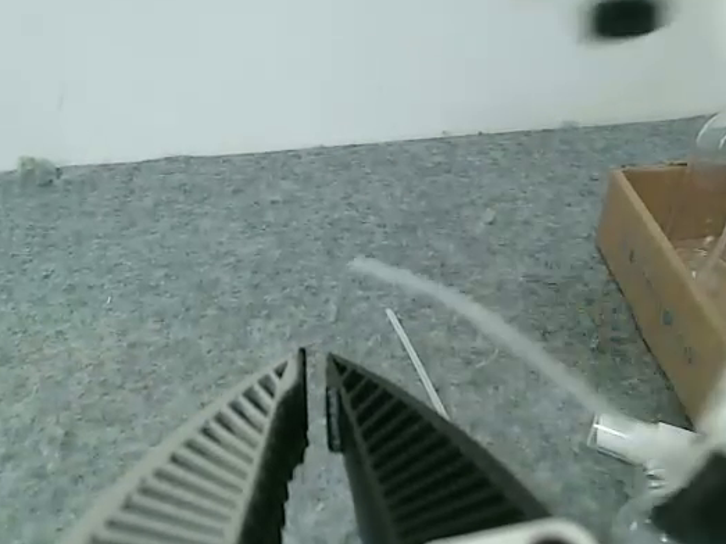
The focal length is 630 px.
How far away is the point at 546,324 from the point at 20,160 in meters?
0.52

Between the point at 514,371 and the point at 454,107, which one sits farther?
the point at 454,107

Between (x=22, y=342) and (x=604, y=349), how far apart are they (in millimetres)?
373

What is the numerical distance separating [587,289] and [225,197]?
0.982 ft

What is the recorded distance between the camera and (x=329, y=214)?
0.51 meters

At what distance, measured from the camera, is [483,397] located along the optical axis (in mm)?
367

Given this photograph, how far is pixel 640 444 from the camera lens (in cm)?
31.5

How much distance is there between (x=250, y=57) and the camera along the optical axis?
56.7 centimetres

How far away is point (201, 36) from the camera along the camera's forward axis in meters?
0.55

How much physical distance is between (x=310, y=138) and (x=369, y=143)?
6.7cm

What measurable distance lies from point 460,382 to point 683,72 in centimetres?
42.0

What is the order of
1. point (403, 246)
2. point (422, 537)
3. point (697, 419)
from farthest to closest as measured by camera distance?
1. point (403, 246)
2. point (697, 419)
3. point (422, 537)

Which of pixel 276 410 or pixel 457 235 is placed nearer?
pixel 276 410

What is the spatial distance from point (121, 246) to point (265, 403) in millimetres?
415

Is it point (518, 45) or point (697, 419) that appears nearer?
point (697, 419)

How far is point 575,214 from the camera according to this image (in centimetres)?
49.1

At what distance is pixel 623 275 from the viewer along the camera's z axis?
412 millimetres

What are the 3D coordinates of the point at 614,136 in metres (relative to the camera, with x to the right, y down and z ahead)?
(0.229, -0.123, 0.566)

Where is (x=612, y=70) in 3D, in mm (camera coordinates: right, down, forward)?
(238, -192, 592)

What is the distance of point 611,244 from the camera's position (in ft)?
1.42

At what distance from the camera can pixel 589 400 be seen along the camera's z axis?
0.36 metres

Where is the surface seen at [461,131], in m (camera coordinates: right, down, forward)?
(0.098, -0.141, 0.622)

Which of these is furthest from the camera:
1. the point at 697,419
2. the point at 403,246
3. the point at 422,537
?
the point at 403,246
